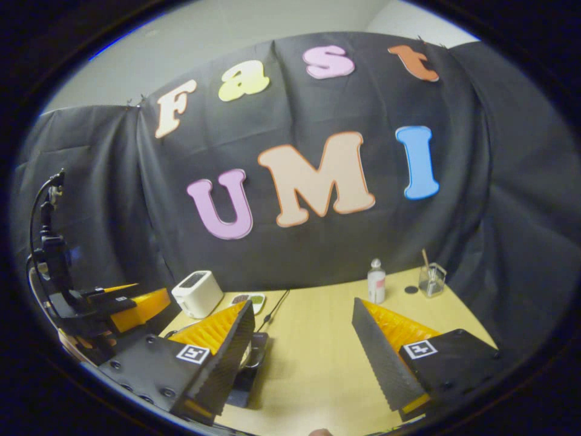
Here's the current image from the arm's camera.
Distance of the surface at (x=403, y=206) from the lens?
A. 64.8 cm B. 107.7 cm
A
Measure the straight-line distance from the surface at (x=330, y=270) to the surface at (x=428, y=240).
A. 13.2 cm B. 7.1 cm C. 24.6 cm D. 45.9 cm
D
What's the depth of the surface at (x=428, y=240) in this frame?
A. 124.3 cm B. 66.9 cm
B
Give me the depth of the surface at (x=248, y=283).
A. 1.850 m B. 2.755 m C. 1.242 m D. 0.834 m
D
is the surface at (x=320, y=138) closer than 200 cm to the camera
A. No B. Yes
B
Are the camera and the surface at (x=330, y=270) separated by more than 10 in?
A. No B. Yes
B
